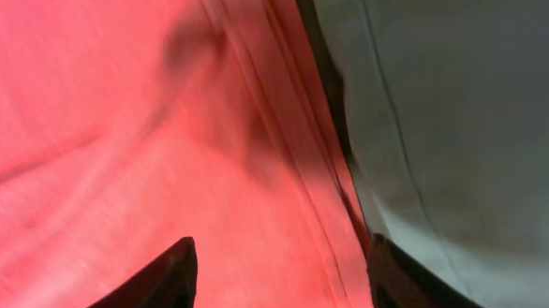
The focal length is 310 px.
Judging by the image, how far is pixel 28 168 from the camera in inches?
6.13

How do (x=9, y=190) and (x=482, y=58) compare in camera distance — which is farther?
(x=9, y=190)

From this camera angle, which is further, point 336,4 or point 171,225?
point 171,225

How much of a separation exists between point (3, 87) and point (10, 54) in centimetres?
1.7

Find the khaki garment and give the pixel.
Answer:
(470, 105)

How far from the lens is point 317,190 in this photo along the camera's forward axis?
13.7 centimetres

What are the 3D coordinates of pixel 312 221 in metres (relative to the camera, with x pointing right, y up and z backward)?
(0.018, -0.031, -0.140)

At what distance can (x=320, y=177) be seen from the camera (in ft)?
0.446

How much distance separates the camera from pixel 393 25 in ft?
0.375

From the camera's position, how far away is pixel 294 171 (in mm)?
137

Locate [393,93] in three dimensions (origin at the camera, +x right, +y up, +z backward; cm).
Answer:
(4.8, 2.5, -12.2)

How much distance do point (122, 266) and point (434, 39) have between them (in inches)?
6.99

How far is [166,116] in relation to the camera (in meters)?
0.140

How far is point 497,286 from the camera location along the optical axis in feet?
0.400

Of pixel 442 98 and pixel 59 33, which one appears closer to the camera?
pixel 442 98

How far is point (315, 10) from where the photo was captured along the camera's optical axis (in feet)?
0.401

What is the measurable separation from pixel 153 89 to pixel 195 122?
2.4 centimetres

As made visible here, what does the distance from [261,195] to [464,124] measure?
0.088m
